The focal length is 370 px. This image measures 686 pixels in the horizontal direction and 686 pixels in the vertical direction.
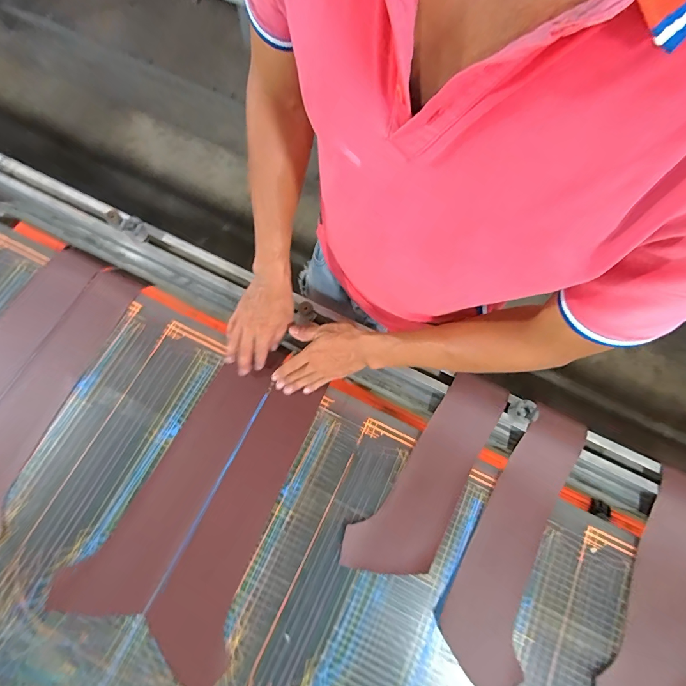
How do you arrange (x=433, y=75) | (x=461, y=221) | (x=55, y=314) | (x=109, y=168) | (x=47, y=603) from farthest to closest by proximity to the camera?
1. (x=109, y=168)
2. (x=55, y=314)
3. (x=47, y=603)
4. (x=461, y=221)
5. (x=433, y=75)

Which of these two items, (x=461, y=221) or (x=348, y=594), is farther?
(x=348, y=594)

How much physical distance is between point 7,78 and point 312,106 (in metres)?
2.118

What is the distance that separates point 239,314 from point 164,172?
1.325 meters

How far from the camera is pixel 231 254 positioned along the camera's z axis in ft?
4.746

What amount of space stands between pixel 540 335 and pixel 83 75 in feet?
7.310

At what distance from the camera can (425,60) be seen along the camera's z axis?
8.02 inches

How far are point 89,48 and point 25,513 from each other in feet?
6.828

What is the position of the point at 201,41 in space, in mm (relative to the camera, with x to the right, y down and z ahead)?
(-647, -1380, 1672)

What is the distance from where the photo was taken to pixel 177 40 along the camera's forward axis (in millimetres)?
1696

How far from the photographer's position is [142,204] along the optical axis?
1.521m

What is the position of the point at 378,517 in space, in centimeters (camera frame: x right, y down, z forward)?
(5.5, 27.3, 57.2)

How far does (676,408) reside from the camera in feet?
4.626

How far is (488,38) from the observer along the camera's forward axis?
17.8cm

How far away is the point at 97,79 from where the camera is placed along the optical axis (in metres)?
1.663

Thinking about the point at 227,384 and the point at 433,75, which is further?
the point at 227,384

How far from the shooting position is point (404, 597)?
541 mm

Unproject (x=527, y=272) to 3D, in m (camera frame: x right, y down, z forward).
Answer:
(0.138, -0.053, 0.275)

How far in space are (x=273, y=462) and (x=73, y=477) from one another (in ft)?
1.006

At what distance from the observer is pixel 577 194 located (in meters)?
0.203

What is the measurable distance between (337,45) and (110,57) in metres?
2.131

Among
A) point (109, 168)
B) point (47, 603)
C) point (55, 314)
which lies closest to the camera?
point (47, 603)
